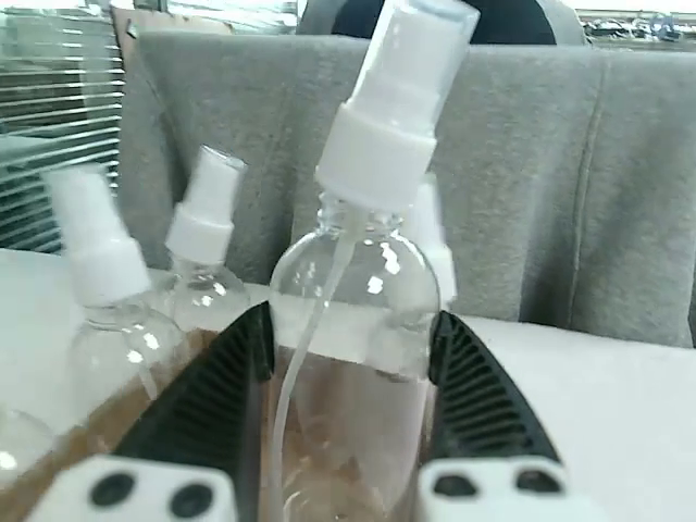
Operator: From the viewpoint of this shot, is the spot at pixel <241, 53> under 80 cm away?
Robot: Yep
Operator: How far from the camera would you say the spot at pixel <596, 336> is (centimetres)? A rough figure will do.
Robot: 37
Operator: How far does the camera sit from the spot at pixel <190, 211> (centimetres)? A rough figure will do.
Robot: 18
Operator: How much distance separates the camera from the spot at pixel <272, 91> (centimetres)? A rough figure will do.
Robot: 34
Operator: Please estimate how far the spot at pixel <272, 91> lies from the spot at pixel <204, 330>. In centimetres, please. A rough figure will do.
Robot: 20
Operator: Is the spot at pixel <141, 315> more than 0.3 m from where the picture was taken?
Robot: Nope
